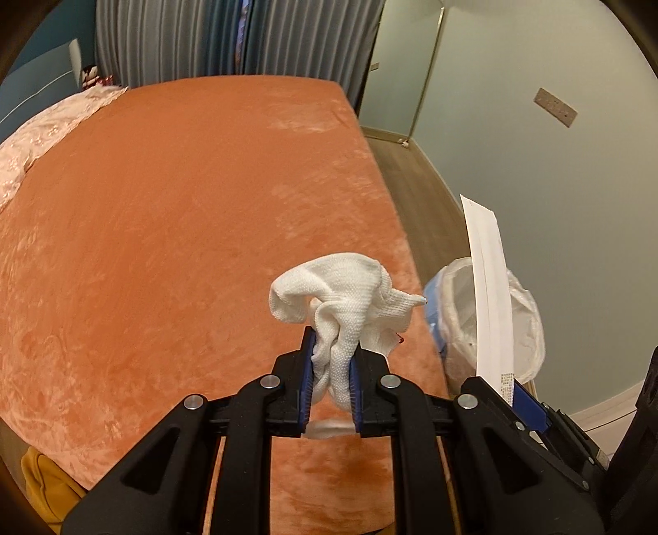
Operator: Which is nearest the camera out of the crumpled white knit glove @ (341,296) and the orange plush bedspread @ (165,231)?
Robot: the crumpled white knit glove
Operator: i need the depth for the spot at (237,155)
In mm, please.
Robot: approx. 541 millimetres
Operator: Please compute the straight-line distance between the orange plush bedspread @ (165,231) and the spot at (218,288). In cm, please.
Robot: approx. 16.7 centimetres
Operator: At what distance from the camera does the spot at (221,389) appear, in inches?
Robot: approx. 10.0 inches
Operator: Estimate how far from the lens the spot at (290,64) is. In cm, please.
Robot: approx. 142.7 centimetres
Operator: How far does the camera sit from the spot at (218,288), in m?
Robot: approx. 0.334 metres
